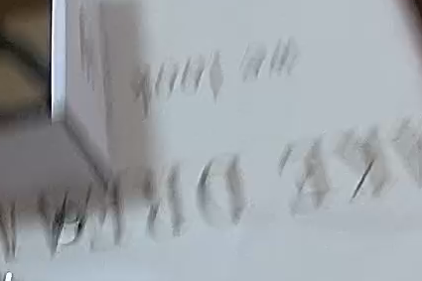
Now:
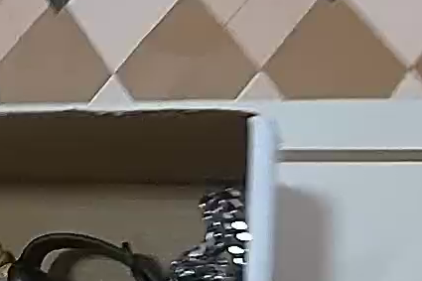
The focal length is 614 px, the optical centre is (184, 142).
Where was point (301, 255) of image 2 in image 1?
[122, 28]
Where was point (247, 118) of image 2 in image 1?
out of view
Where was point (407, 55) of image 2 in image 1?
out of view
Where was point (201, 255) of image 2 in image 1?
hidden
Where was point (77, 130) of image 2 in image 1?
out of view
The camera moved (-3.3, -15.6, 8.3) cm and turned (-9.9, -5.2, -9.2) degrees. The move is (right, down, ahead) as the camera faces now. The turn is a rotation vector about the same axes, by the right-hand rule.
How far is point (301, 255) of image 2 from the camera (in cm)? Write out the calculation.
Match in image 1: (122, 28)
Lens distortion: small
Corrected for the turn = (122, 28) rotated by (9.9, 5.2, 9.2) degrees = (205, -90)
Parallax in y = -90 - 255 = -345 px
Pixels from centre = -90 - 142 = -232 px
Depth = (focal length * move down - pixels from centre * move ahead) / parallax = (614 * (-15.6) - (-232) * 8.3) / (-345) = (-9578.4 - (-1925.6)) / (-345) = -7652.8 / (-345) = 22.2 cm
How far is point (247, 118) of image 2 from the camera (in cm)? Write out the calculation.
Match in image 1: out of view, so can't triangulate
Depth: about 16.5 cm
